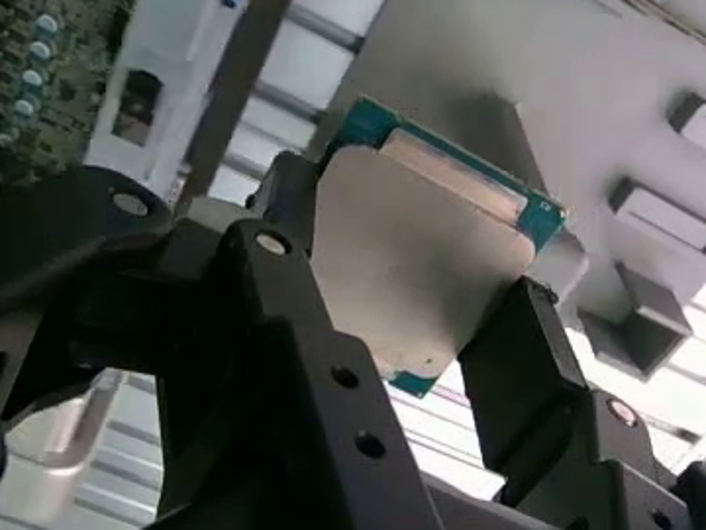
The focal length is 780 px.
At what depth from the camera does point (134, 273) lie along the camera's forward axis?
0.100m

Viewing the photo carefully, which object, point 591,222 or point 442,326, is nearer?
point 442,326

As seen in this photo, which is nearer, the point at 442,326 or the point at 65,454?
the point at 442,326

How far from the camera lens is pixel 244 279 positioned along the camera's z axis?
9.9 cm

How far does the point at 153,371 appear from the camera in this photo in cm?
10.6

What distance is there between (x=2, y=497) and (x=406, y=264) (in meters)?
0.205

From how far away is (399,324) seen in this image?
0.152m

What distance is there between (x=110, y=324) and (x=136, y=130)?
0.373 feet

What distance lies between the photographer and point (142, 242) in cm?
10.0

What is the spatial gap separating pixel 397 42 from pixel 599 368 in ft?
0.725

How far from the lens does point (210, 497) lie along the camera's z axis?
0.247 ft

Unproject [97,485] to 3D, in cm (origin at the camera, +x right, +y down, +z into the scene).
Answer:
(-16.9, 14.5, 50.5)

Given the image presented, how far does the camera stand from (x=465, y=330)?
0.500ft

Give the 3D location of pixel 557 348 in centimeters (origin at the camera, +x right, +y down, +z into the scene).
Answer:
(3.5, 1.4, 13.2)

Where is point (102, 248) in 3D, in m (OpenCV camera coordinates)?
(-0.030, -0.002, 0.094)

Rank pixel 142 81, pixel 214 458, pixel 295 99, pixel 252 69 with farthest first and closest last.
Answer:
1. pixel 295 99
2. pixel 252 69
3. pixel 142 81
4. pixel 214 458

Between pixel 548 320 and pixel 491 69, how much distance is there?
241mm

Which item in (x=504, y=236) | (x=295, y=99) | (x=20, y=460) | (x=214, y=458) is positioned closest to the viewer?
(x=214, y=458)

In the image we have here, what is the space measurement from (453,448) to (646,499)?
1.306ft

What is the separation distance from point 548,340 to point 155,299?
0.067 meters

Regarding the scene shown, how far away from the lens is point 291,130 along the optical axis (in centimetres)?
38.0

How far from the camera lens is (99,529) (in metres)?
0.526

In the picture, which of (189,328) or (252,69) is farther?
(252,69)
